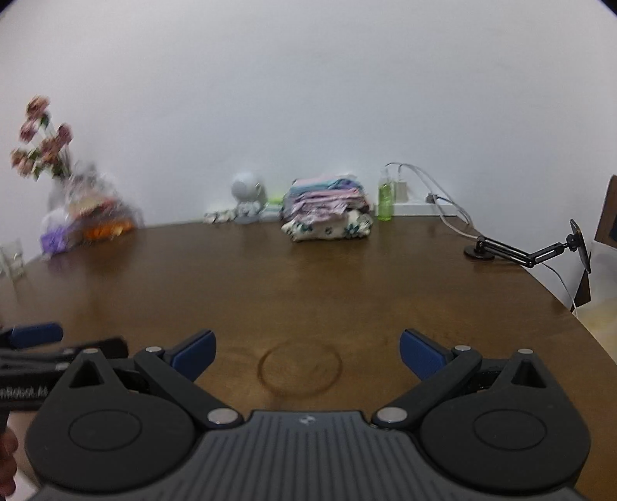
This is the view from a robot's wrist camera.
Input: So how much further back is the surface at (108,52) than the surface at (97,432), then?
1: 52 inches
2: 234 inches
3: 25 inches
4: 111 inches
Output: 3: 25 inches
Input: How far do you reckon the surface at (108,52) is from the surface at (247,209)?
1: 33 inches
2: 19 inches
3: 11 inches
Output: 1: 33 inches
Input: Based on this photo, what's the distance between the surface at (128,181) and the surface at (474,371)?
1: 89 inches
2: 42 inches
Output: 2: 42 inches
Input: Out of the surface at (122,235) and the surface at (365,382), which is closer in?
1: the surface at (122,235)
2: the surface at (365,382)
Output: 2: the surface at (365,382)
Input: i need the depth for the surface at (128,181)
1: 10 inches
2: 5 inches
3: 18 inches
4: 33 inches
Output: 4: 33 inches
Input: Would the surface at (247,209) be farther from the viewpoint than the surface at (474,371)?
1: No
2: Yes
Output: 2: Yes
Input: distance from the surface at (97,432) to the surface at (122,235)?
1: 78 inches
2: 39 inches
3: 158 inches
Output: 2: 39 inches
